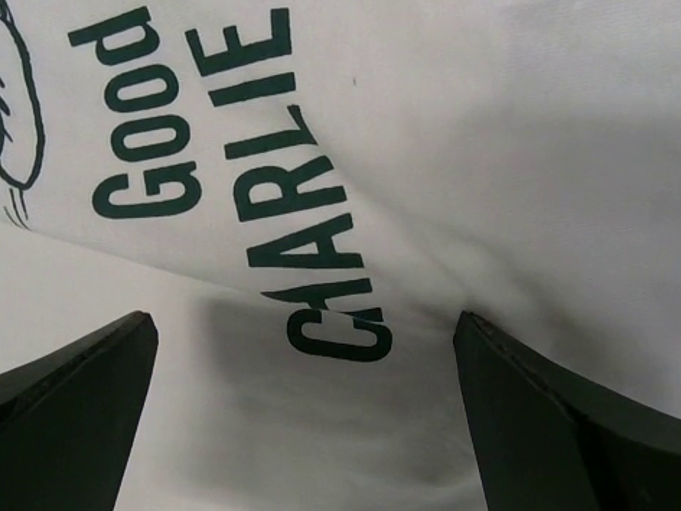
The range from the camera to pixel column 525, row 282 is one hundred forty-one millimetres.
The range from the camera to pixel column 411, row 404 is one hundred fifty-nine millimetres.
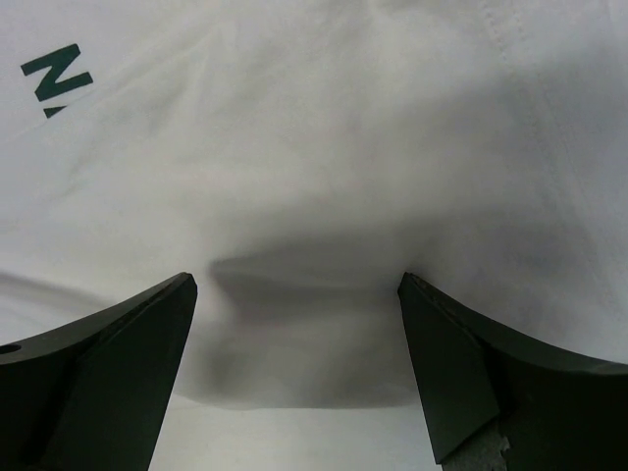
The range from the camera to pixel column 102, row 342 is eighty-five millimetres.
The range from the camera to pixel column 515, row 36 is one hundred twelve millimetres.
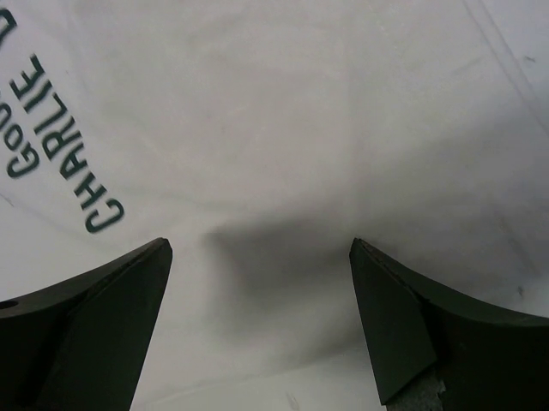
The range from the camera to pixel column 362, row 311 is one hundred thirty-four millimetres.
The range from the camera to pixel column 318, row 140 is one hundred forty-three millimetres.
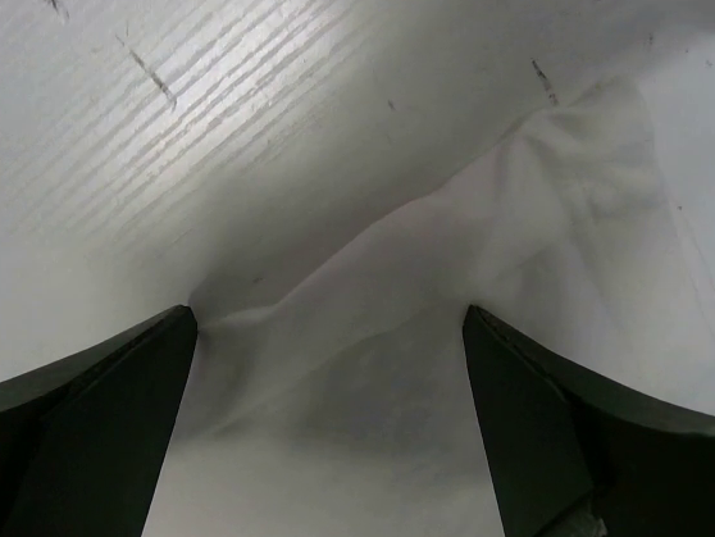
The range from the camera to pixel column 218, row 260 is one hundred forty-five millimetres.
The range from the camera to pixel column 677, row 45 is one hundred thirty-two millimetres.
